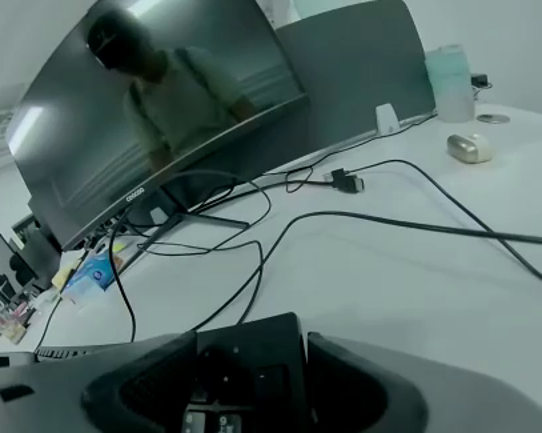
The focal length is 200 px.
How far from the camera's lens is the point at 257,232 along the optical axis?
241 mm

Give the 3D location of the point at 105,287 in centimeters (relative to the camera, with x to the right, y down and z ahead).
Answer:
(-32.5, 13.5, 30.3)

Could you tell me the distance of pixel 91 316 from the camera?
238mm

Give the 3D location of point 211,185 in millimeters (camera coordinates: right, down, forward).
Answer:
(-128, -67, 417)

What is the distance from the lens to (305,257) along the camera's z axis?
0.562 feet

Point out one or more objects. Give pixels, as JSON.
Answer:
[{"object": "keyboard", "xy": [228, 424]}]

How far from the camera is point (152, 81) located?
233 mm

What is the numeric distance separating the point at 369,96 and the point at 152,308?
1.570 ft

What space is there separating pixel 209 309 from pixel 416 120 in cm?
47.4

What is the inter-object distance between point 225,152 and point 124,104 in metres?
0.20

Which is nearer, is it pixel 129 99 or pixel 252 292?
pixel 252 292

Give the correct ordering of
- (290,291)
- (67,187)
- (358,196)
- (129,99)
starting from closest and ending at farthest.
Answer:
1. (290,291)
2. (358,196)
3. (129,99)
4. (67,187)

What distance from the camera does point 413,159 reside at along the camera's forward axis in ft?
0.77

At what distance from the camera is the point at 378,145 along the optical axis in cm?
32.1

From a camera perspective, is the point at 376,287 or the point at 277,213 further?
the point at 277,213

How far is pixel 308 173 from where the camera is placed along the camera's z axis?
0.34 meters

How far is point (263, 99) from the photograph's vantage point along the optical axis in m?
0.25

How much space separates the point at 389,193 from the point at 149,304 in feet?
0.99
